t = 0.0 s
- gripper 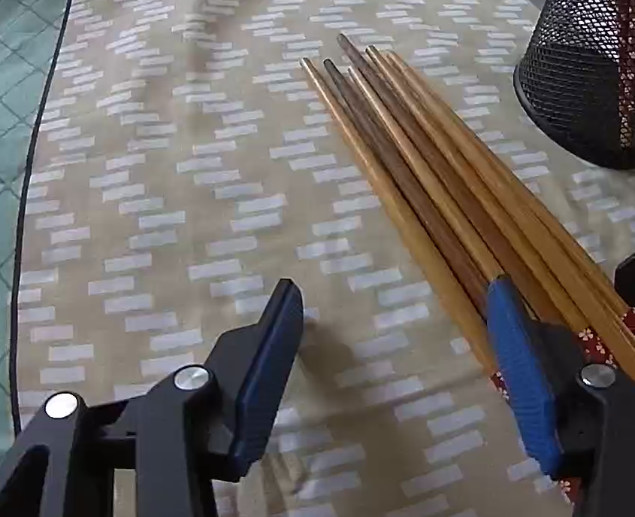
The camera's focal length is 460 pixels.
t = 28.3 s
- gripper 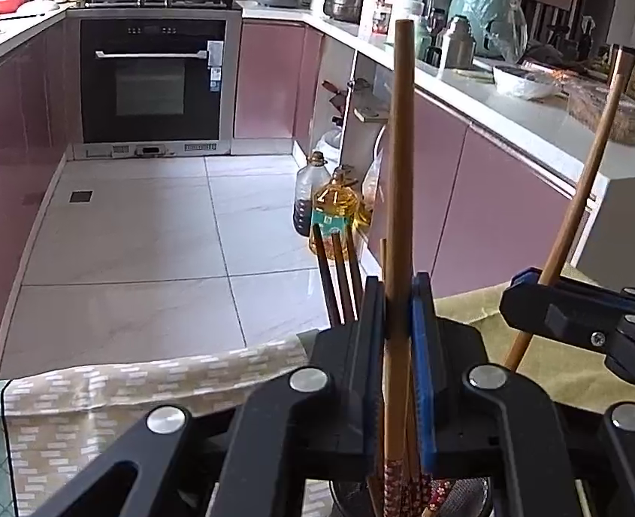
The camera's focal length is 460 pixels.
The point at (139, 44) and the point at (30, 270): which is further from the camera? the point at (139, 44)
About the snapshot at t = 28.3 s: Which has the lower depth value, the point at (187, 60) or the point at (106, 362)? the point at (106, 362)
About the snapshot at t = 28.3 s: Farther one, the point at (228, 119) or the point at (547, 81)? the point at (228, 119)
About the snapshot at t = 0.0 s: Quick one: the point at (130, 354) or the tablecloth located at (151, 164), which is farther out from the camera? the tablecloth located at (151, 164)
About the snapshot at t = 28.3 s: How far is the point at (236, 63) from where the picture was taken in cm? 213.6 cm
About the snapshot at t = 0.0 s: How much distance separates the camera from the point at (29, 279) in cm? 13.4 cm
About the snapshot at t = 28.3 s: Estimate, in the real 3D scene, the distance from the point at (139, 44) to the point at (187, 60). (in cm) 25.7 cm
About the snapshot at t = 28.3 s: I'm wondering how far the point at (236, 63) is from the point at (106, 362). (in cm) 155.9 cm
